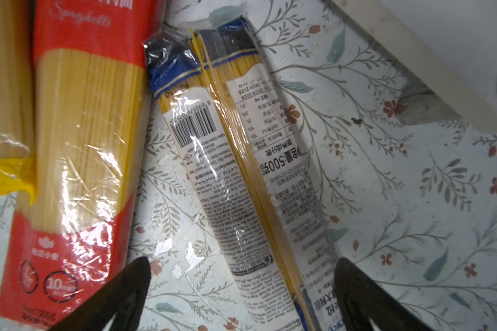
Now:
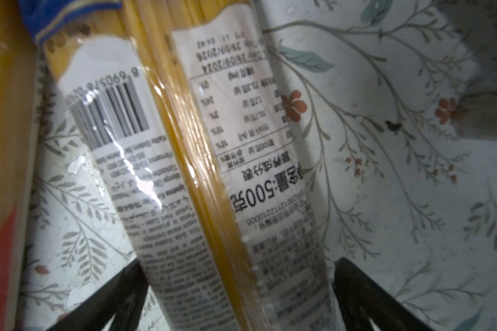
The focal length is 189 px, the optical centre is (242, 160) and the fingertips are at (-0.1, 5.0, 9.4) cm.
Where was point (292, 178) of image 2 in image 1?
[294, 154]
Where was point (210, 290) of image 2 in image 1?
[252, 222]
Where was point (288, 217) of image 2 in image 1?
[294, 178]
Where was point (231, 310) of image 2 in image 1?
[264, 236]
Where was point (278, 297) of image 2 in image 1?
[293, 229]
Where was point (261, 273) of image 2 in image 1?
[281, 212]
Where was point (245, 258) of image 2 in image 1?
[270, 203]
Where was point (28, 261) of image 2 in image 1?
[133, 224]
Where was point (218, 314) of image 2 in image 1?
[257, 238]
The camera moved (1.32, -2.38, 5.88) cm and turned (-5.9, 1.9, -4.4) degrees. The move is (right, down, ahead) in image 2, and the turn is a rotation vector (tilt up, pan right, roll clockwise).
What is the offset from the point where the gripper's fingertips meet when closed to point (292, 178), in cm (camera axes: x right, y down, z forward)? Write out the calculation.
Same point in image 1: (294, 154)
Lens distortion: small
Without the rotation = (294, 154) rotated by (5.9, -1.9, 4.4) degrees = (289, 138)
Parallax in y = 138 − 178 = -40 px
Pixels from centre = 138 − 160 = -22 px
Depth = (focal length × move down − pixels from centre × move ahead) / parallax = (189 × (-2.38) − (-22) × 5.88) / (-40) = (-449.82 − (-129.36)) / (-40) = -320.46 / (-40) = 8.0 cm
Right of the camera = (x − centre x) × depth / focal length = (292 − 242) × 8.0 / 189 = 2.1 cm
Down from the camera = (y − centre y) × depth / focal length = (178 − 160) × 8.0 / 189 = 0.8 cm
From the fingertips = (right, down, depth) − fingertips = (2.1, 0.8, 8.0) − (-0.1, 5.0, 9.4) = (2.2, -4.2, -1.4) cm
Would the fingertips close on that exact spot? no
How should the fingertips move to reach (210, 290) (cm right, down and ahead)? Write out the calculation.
Same point in image 1: (252, 222)
Lens distortion: small
Without the rotation = (252, 222) rotated by (5.9, -1.9, 4.4) degrees = (242, 201)
Parallax in y = 201 − 290 = -89 px
Pixels from centre = 201 − 160 = 41 px
Depth = (focal length × move down − pixels from centre × move ahead) / parallax = (189 × (-2.38) − 41 × 5.88) / (-89) = (-449.82 − 241.08) / (-89) = -690.9 / (-89) = 7.8 cm
Right of the camera ≈ -1.3 cm
Down from the camera ≈ 5.0 cm
From the fingertips = (right, down, depth) − fingertips = (-1.3, 5.0, 7.8) − (-0.1, 5.0, 9.4) = (-1.2, 0.0, -1.6) cm
Would the fingertips close on that exact spot? yes
